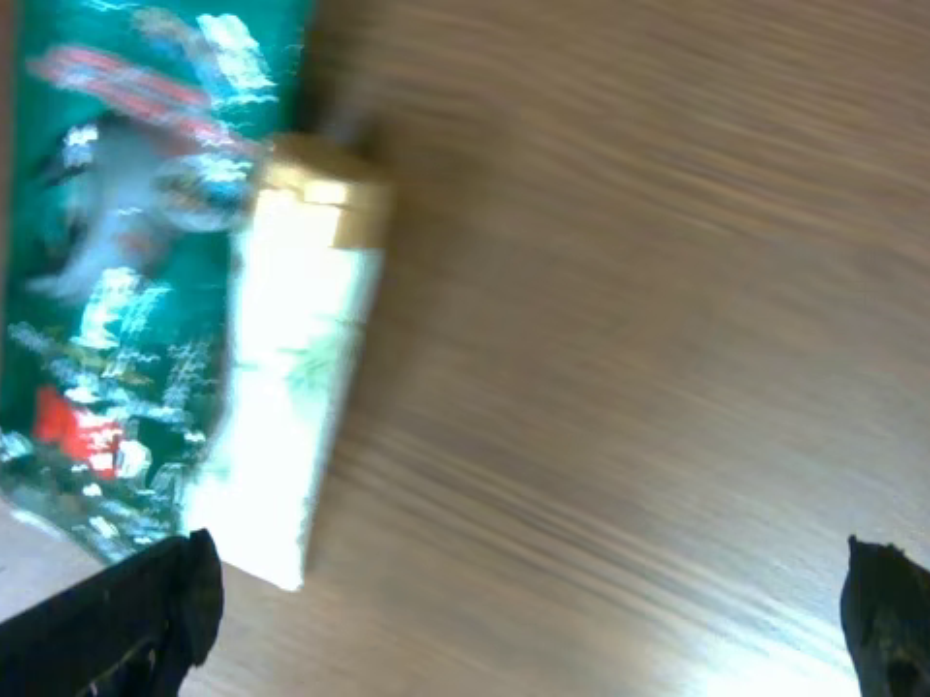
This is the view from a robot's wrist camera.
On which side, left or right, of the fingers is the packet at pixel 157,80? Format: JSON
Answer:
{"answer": "left"}
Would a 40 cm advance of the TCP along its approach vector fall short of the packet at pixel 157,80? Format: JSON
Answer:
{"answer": false}
